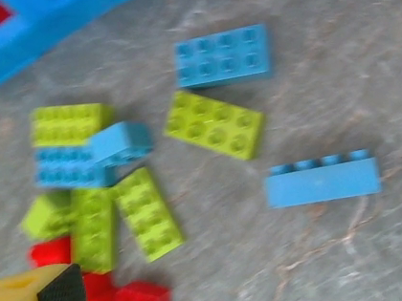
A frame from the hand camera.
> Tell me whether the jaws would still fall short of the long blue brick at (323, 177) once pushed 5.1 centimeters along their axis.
Yes.
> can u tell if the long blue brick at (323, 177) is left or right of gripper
right
